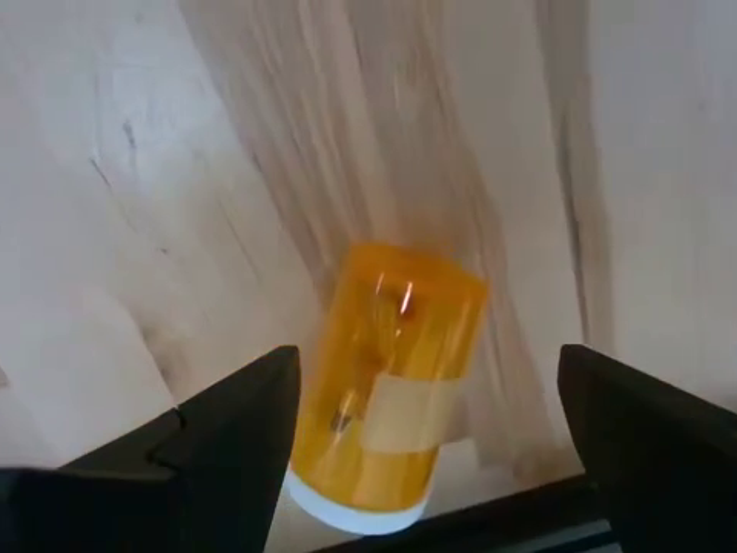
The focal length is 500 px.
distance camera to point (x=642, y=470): 7.6 cm.
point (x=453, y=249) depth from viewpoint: 15.0 cm.
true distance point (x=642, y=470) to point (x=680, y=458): 1.0 cm.
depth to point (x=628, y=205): 14.8 cm.
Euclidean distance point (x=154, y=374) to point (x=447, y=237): 10.2 cm.
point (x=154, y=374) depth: 16.0 cm.
